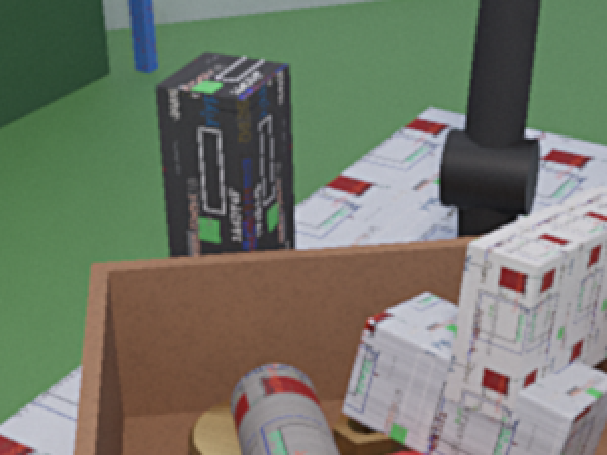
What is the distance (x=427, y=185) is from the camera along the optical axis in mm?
1209

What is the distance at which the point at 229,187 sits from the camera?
2.914 feet

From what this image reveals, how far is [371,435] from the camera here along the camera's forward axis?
844mm

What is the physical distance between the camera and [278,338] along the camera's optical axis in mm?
884

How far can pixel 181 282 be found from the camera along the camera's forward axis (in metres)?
0.856

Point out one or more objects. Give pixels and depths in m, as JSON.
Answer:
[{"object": "can", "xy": [286, 437], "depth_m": 0.715}, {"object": "box", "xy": [227, 156], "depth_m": 0.877}]

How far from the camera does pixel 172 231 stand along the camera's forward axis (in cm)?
92.8

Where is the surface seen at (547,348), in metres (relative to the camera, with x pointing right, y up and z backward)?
(0.133, -0.066, -0.713)

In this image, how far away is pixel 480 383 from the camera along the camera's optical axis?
70.6 centimetres

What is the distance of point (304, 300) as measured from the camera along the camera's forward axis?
2.859ft

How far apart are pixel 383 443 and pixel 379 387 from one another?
10.8 cm

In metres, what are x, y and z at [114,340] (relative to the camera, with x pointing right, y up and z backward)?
(-0.124, -0.074, -0.857)

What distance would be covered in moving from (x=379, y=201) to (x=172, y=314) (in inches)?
14.24
